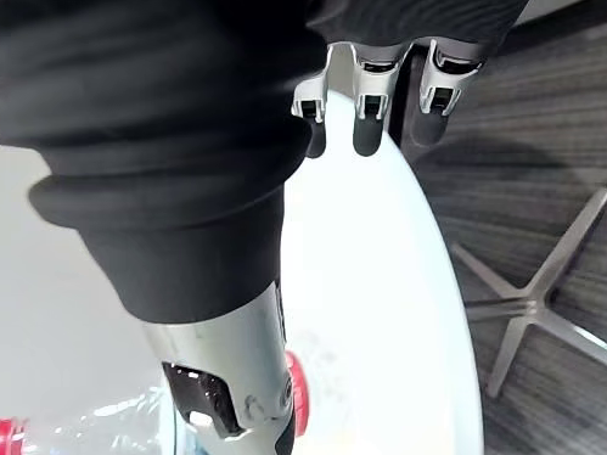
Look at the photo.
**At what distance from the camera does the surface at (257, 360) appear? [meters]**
0.067 m

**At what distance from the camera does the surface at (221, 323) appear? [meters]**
0.060 m

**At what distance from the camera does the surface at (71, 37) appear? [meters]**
0.040 m

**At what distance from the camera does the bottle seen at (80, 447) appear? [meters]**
0.229 m

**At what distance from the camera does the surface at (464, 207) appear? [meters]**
0.840 m

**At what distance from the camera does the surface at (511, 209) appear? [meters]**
0.740 m

